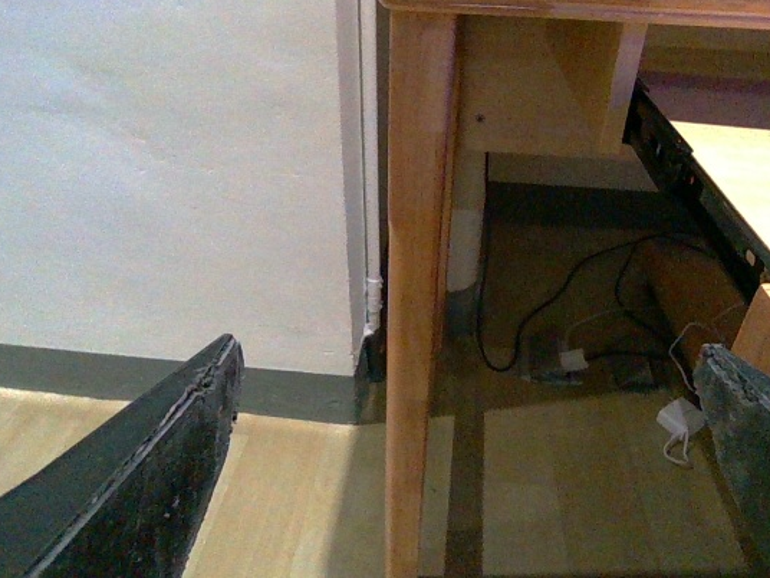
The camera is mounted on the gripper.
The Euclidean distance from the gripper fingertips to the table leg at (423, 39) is 274 millimetres.
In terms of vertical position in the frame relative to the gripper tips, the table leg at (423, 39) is further up.
